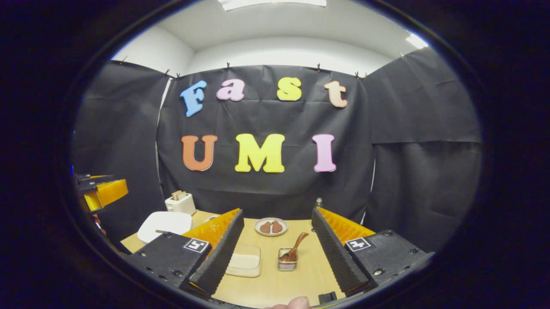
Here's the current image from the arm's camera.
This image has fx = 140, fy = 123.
**Question:** Along the viewing direction, how far away is the spot at pixel [261, 218]? Roughly is fine.
**Answer:** 93 cm

**Question:** Does the spot at pixel [252, 162] sit beyond the 50 cm mark from the camera?
**Answer:** yep

**Question:** At what distance from the camera does the spot at pixel [305, 220] appear? Roughly is fine.
**Answer:** 82 cm

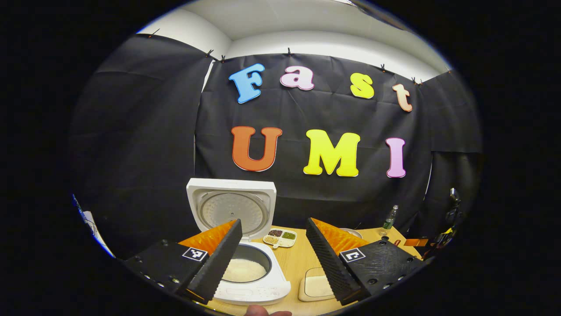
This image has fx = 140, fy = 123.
**Question:** Along the viewing direction, how far away is the spot at pixel [212, 86]? Roughly is fine.
**Answer:** 78 cm

**Question:** Does the spot at pixel [269, 173] sit beyond the 33 cm mark from the camera?
**Answer:** yep

**Question:** At what distance from the camera does the spot at pixel [187, 113] appear? Roughly is fine.
**Answer:** 69 cm

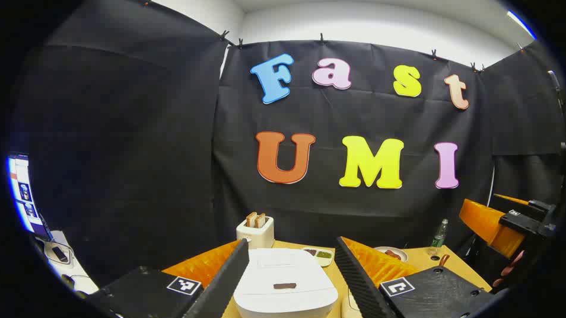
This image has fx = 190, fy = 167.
**Question:** Along the viewing direction, how far away is the spot at pixel [260, 28]? Roughly is fine.
**Answer:** 112 cm

**Question:** Does the spot at pixel [429, 75] sit beyond the 60 cm mark from the camera?
**Answer:** yep

**Question:** At what distance from the camera does the spot at pixel [183, 141] appear? Roughly is fine.
**Answer:** 82 cm

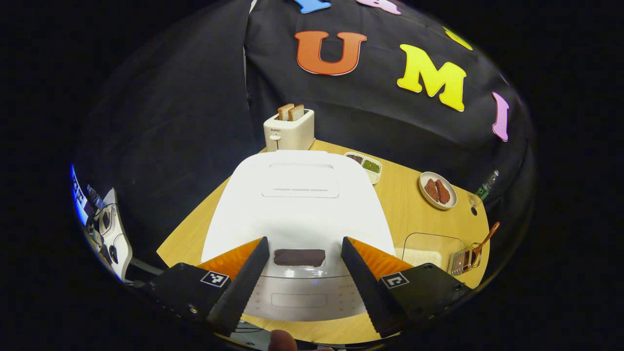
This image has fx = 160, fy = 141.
**Question:** Along the viewing direction, how far away is the spot at pixel [354, 69]? Roughly is fine.
**Answer:** 45 cm

**Question:** Does the spot at pixel [335, 249] sit beyond the 6 cm mark from the camera?
**Answer:** yep

**Question:** At what distance from the camera does the spot at pixel [326, 222] appear? Roughly is fine.
**Answer:** 17 cm

